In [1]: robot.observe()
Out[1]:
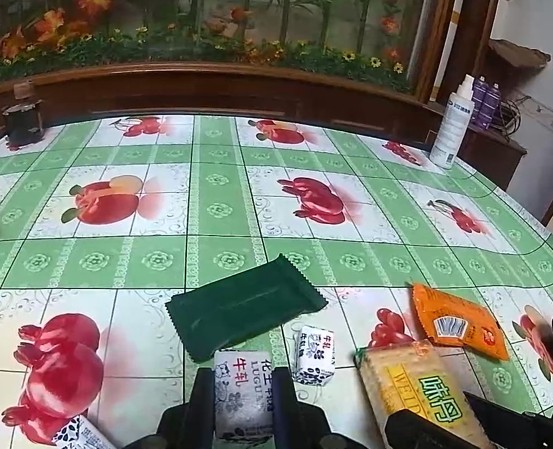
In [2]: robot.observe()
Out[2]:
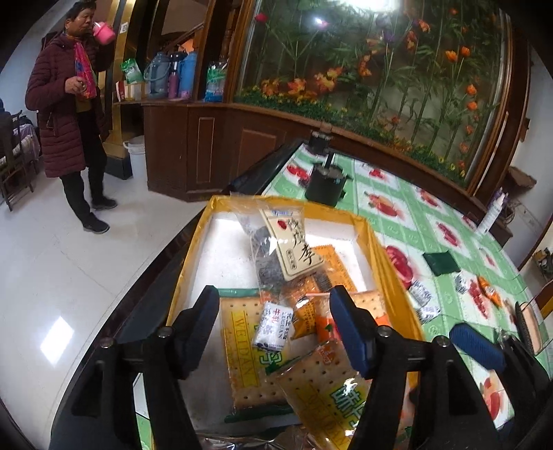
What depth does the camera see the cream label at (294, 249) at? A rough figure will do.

Approximately 6 in

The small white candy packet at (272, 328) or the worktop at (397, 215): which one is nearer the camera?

The small white candy packet

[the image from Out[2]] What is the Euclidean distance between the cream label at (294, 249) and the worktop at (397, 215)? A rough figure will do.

Approximately 13 in

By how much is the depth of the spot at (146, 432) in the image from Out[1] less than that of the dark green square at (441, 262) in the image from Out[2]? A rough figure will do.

6 in

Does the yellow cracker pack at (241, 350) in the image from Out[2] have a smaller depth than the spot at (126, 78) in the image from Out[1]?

Yes

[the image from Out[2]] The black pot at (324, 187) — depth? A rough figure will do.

Approximately 13 in

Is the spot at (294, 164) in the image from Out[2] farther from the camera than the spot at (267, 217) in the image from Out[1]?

Yes

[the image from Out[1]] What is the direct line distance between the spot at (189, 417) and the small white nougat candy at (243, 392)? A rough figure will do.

Approximately 1 in

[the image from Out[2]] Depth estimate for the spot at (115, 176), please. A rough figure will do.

Approximately 62 in

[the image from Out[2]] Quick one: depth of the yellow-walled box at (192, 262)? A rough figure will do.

Approximately 7 in

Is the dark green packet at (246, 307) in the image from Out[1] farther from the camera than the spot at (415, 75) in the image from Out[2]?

No

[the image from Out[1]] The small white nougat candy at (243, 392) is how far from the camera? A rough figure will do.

Approximately 4 in

